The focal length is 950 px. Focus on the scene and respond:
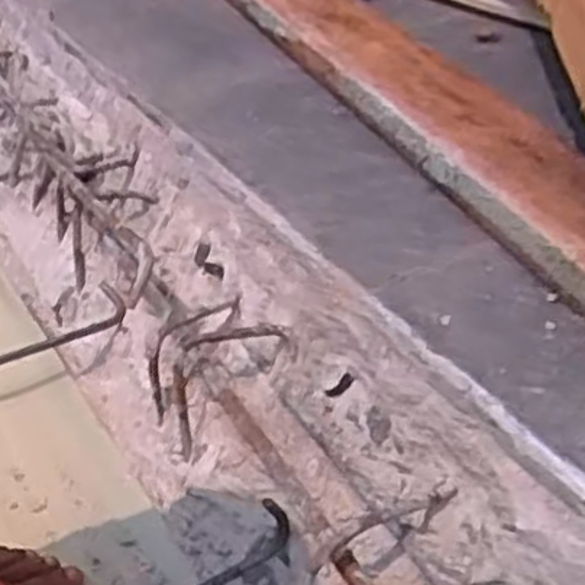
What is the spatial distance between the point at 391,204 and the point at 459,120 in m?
0.063

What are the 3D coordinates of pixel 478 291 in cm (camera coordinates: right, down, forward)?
(10.0, 0.1, 55.4)

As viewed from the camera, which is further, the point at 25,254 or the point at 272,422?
the point at 25,254

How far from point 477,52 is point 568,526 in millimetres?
460

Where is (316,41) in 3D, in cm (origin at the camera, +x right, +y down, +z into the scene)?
(1.5, -18.8, 75.5)

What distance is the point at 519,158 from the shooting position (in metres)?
0.589

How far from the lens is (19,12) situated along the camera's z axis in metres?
0.964

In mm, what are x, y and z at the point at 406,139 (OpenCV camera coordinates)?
(71, -98, 657)

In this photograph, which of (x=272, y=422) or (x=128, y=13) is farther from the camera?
(x=128, y=13)

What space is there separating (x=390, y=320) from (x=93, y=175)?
329 millimetres

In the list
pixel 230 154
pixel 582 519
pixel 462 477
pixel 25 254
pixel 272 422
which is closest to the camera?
pixel 582 519

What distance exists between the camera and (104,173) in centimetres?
76.3

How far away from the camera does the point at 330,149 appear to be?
0.678m

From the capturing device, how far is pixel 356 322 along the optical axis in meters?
0.553

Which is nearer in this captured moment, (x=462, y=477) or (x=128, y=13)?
(x=462, y=477)

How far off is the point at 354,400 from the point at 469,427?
9.2cm

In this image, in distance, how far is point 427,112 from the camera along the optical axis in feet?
2.102

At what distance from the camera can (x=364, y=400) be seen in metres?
0.554

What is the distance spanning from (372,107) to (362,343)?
0.204 metres

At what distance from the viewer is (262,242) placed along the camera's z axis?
627 mm

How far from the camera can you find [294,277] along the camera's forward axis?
0.595 m

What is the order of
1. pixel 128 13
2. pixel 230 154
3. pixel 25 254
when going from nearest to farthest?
pixel 230 154
pixel 25 254
pixel 128 13

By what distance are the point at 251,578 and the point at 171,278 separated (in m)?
0.235
